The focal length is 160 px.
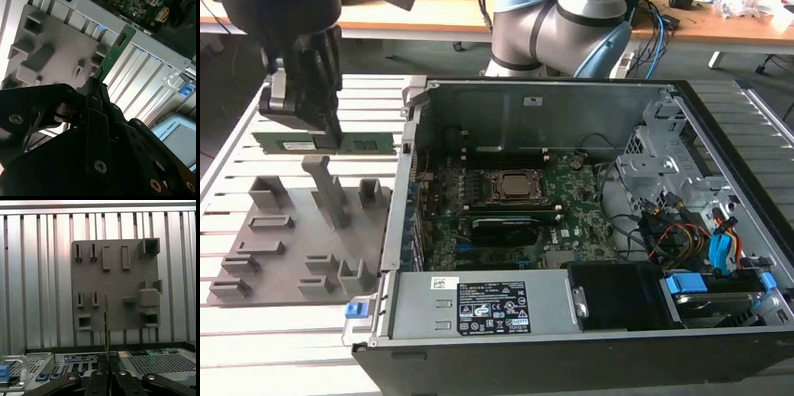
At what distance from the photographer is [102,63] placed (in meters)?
0.168

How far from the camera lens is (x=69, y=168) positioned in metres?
0.066

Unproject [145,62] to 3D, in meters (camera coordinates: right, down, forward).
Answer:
(0.110, -0.084, 0.386)

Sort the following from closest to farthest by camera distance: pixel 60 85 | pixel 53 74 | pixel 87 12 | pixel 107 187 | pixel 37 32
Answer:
pixel 107 187
pixel 60 85
pixel 87 12
pixel 37 32
pixel 53 74

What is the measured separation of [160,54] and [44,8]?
0.253 m

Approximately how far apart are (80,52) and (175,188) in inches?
12.72

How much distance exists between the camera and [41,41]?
0.347 m

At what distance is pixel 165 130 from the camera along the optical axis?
17.72 inches

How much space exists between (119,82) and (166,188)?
35.2 cm

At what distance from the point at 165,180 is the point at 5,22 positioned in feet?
1.291

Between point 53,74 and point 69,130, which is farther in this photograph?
point 53,74

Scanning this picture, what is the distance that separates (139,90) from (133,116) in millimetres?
85

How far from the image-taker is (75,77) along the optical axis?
0.388m

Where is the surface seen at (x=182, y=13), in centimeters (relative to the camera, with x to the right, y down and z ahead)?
(13.6, -13.6, 26.9)

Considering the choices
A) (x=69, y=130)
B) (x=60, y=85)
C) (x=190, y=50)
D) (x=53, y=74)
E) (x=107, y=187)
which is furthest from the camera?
(x=53, y=74)

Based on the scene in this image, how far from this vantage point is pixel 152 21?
1.059 feet

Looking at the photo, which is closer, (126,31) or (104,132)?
(104,132)

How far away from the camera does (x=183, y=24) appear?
0.262m

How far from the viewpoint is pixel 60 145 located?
0.074 meters

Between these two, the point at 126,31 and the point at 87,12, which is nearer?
the point at 126,31

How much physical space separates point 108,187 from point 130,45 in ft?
1.123

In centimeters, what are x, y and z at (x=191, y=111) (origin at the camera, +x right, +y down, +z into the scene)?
(25.7, 3.6, 46.3)

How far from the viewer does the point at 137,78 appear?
1.338 ft
